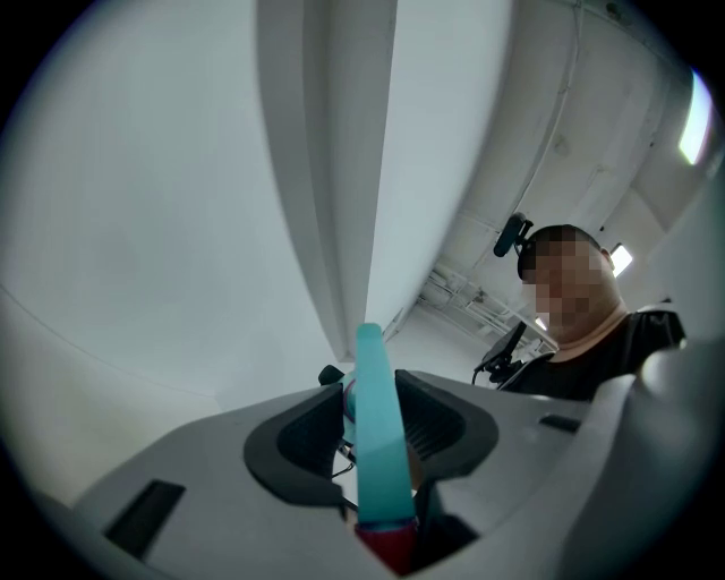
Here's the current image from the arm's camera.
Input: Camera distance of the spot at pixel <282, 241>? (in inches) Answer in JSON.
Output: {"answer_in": 15.7}
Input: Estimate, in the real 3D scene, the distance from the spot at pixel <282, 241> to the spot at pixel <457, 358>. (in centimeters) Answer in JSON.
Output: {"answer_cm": 285.3}
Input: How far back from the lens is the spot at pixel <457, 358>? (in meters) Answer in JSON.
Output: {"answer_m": 2.401}
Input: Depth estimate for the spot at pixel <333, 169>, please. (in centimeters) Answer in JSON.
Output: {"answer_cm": 37.1}
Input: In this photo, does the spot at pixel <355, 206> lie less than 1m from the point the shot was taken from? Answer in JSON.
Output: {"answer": true}
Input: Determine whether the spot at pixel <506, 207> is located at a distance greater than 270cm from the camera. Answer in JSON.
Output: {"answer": false}
